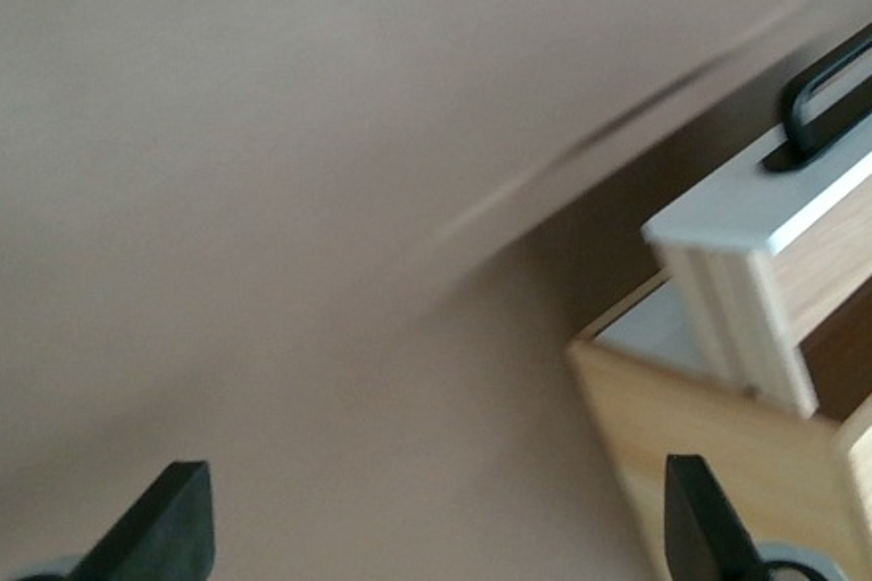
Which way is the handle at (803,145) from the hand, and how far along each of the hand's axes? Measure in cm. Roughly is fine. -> right: 17, up: 6, forward: 24
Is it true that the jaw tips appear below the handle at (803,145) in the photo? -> yes
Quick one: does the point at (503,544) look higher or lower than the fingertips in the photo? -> lower
